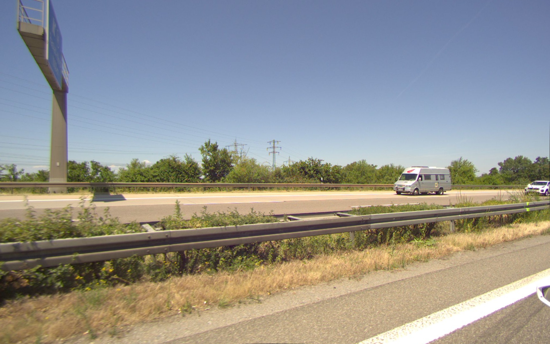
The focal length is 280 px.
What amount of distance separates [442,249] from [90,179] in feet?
79.3

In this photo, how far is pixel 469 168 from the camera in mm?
50834

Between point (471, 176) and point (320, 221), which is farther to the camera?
point (471, 176)

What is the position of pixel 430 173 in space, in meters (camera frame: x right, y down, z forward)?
(14.74, -0.08, 27.15)

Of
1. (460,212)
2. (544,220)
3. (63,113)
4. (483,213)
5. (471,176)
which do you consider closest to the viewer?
(460,212)

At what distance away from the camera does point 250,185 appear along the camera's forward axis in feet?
90.8

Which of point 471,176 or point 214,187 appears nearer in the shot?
point 214,187

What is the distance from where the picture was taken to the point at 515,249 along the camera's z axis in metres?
5.98

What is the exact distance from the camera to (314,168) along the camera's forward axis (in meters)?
33.5

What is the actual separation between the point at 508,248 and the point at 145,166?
915 inches

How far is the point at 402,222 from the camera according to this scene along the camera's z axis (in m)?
6.45

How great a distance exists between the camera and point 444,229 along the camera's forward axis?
762 centimetres

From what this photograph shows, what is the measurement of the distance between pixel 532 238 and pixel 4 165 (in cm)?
3081

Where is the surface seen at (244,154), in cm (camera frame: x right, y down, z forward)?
(-322, -181, 2762)

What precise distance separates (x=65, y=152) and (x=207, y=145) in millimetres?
11568

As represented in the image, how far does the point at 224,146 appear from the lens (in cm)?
2805

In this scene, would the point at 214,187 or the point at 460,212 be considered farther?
the point at 214,187

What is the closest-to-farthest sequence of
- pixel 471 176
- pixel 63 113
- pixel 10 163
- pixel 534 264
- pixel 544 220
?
pixel 534 264
pixel 544 220
pixel 63 113
pixel 10 163
pixel 471 176

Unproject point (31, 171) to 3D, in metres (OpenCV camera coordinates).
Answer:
(-20.20, -0.22, 23.20)

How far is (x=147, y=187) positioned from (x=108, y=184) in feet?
11.8

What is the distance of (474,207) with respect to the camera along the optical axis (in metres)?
8.22

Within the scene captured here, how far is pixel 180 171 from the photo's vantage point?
24.7 metres

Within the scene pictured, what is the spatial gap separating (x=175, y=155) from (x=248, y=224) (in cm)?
2255
